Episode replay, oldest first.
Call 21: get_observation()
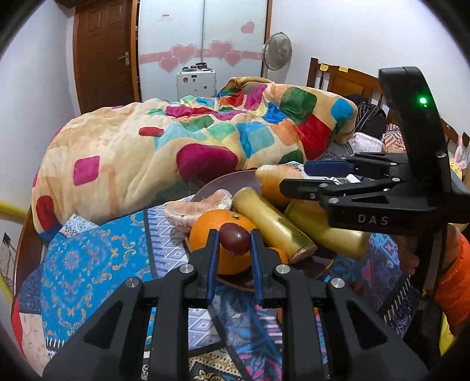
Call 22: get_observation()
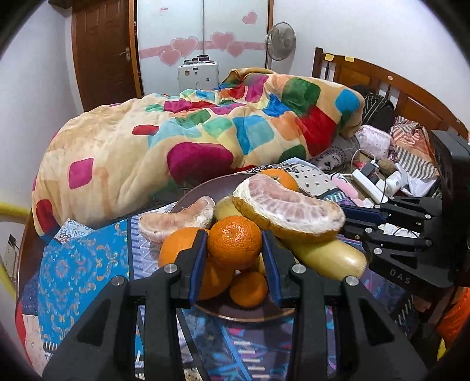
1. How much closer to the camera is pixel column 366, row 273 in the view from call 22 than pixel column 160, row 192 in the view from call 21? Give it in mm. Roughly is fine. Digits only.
228
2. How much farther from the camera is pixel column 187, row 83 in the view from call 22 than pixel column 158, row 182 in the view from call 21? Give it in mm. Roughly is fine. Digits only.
968
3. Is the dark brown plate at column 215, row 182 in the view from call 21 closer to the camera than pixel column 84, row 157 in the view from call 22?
yes
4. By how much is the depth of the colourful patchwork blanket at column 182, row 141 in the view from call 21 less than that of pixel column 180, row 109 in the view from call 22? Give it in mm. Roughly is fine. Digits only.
327
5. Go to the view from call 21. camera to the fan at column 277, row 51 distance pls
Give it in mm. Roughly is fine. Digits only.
1297
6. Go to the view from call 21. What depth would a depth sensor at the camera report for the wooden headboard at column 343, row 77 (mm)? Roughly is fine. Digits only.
1035
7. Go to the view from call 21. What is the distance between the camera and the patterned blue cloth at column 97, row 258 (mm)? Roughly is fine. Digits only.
171
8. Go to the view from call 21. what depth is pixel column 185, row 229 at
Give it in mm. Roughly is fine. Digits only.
185
